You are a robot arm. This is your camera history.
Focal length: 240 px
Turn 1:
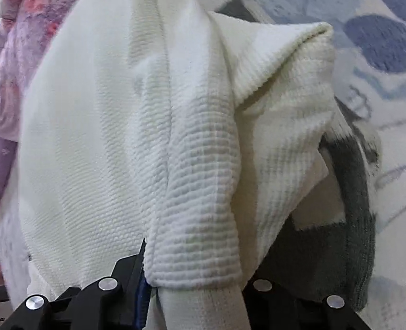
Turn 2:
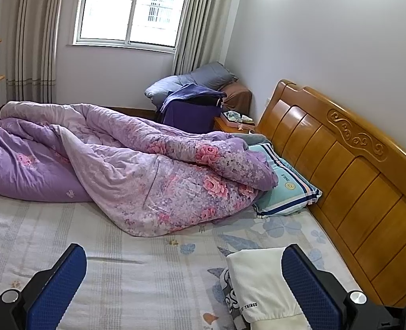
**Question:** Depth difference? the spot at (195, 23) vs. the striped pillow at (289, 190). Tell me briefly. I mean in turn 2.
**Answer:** Approximately 153.7cm.

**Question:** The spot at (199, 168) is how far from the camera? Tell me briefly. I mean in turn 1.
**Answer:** Maybe 7.8cm.

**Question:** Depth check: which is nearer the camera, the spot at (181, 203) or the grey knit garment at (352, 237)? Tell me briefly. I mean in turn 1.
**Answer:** It's the spot at (181, 203).

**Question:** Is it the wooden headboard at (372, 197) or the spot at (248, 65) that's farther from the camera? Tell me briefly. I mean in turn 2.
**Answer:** I'd go with the spot at (248, 65).

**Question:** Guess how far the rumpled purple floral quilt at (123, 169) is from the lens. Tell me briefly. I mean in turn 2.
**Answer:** The rumpled purple floral quilt at (123, 169) sits about 109.0cm away.

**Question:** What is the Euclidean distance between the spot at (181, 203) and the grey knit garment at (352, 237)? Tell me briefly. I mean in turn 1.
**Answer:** Best guess: 14.1cm.

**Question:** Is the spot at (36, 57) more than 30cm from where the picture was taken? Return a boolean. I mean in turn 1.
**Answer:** True

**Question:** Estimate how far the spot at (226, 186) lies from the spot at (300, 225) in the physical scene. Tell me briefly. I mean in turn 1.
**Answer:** 11.5cm or so.

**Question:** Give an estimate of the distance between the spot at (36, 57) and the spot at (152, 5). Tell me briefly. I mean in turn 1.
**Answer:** Roughly 52.4cm in a straight line.

